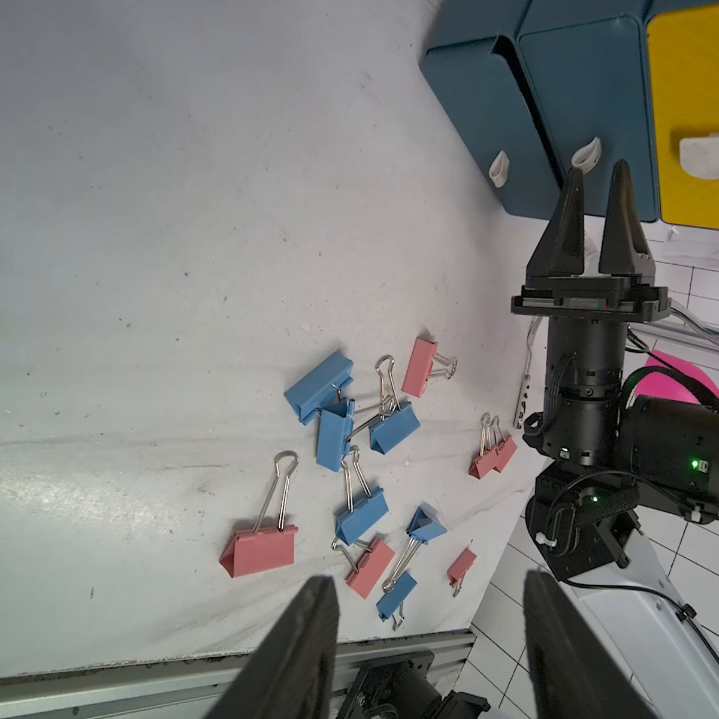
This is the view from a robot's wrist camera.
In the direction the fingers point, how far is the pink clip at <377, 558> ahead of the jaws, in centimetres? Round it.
23

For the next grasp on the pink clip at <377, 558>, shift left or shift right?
left

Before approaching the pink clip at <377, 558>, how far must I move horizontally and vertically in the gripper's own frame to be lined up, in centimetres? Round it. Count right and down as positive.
(-4, 27)

